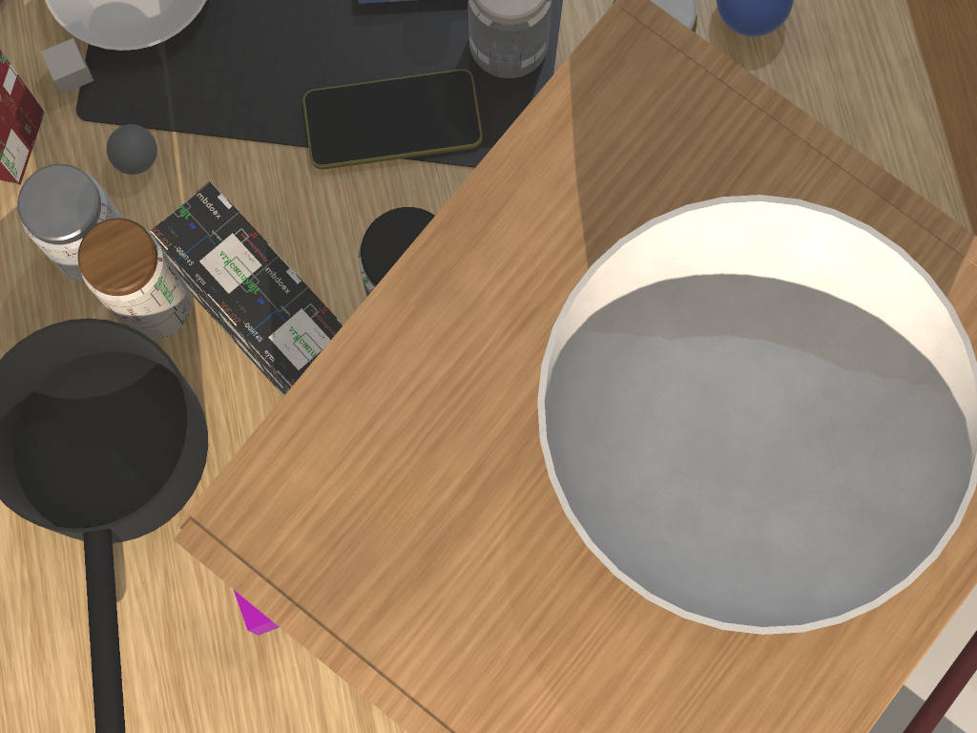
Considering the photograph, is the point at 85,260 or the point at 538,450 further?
the point at 85,260

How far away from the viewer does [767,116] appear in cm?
78.3

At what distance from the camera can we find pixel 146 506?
127.5 cm

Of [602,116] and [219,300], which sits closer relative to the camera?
[602,116]

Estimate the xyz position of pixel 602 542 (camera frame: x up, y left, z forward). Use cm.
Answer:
(-7.5, -4.8, 70.1)

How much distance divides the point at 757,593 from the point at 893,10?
35.17 inches

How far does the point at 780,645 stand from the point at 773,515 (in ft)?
0.19

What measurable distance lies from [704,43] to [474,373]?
195mm

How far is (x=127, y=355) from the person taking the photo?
1395mm

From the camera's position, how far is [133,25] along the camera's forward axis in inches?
57.35

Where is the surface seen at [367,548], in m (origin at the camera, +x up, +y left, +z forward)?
(-0.081, 0.054, 0.738)

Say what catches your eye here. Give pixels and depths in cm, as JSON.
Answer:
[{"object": "ball", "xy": [132, 149], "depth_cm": 139.6}, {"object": "jar", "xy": [63, 212], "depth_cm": 130.2}]

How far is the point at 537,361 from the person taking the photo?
757 mm

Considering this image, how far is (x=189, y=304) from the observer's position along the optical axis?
54.89 inches

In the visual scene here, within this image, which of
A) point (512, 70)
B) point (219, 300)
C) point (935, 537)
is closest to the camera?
point (935, 537)

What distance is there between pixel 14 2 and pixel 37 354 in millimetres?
345

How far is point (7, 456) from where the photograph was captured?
1.36 m

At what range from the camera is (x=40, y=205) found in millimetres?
1303
